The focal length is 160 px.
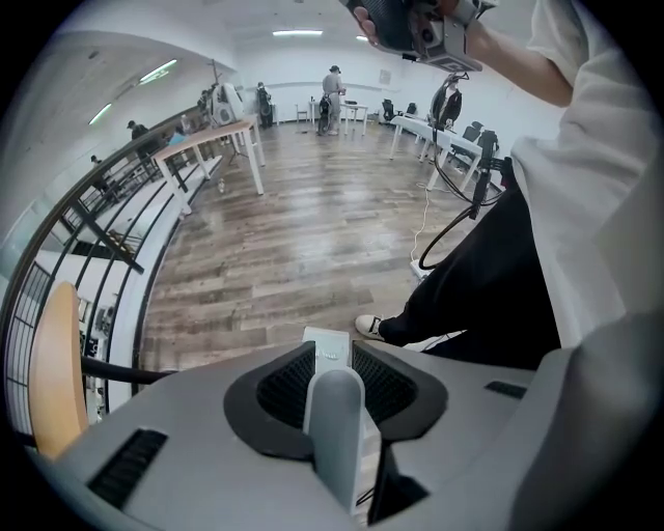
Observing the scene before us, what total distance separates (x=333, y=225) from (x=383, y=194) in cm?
81.8

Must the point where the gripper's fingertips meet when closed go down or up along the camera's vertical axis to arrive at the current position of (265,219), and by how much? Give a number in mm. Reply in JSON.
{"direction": "up", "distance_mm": 477}

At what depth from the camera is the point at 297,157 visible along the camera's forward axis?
7.554 ft

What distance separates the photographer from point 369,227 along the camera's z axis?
132.3 cm

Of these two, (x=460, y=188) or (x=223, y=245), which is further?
(x=460, y=188)

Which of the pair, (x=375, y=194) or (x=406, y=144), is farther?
(x=406, y=144)

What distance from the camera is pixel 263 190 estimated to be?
1583mm

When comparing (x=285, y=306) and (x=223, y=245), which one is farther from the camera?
(x=223, y=245)

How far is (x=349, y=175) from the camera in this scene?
1901 mm

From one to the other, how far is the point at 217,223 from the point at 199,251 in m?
0.358

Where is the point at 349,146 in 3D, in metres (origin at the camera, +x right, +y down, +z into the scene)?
(0.304, -2.441, 2.767)

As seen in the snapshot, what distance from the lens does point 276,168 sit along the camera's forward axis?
2.024 meters

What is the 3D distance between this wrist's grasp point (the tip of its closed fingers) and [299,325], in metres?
0.812

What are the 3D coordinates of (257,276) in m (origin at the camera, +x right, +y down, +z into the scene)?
(-0.520, 0.075, 1.005)

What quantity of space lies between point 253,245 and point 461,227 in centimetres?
208.2

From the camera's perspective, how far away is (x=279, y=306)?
35.33 inches

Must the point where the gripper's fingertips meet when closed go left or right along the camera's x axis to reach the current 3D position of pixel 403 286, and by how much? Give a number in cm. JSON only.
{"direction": "right", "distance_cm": 46.0}

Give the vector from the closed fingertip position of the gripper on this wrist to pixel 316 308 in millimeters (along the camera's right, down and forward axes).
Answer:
(-110, 202, 794)

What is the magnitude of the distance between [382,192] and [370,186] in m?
0.174

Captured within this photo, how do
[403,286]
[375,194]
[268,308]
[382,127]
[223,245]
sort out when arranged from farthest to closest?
[382,127], [375,194], [223,245], [403,286], [268,308]

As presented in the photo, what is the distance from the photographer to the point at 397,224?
1375 mm

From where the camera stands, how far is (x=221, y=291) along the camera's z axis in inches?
36.32

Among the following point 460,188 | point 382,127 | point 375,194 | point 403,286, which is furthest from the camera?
point 382,127

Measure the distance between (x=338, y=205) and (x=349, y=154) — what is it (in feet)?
5.678

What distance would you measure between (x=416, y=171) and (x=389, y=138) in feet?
8.265

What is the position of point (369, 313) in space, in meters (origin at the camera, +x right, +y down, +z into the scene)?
(0.212, 0.289, 0.901)

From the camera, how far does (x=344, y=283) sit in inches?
39.69
